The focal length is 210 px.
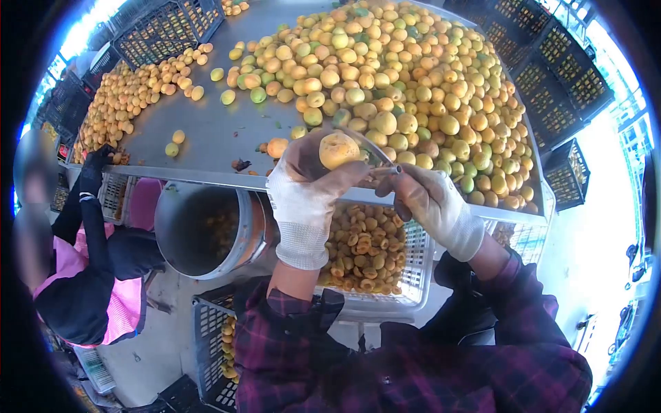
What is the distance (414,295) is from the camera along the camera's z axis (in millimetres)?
562

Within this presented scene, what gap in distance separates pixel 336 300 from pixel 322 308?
2.3 centimetres

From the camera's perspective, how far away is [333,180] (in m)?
0.209

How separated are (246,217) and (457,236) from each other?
1.430 feet

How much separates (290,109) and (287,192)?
362 mm

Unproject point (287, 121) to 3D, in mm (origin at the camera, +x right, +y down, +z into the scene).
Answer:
(-122, -199, 474)

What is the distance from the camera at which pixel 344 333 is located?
72.7 cm

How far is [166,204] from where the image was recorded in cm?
51.6

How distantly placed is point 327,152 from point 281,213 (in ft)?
0.262

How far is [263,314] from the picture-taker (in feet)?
0.742

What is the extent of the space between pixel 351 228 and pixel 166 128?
740mm

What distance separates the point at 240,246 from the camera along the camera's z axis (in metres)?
0.453

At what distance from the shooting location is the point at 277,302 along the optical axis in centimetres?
21.6

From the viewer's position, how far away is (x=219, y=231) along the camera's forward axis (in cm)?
73.7

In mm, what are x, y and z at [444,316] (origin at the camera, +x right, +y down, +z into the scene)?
(231, 246, 367)

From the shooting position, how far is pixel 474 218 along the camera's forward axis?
219mm

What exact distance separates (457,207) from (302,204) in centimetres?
16.6

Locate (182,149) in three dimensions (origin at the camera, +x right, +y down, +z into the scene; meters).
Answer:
(-0.429, -0.149, 0.454)
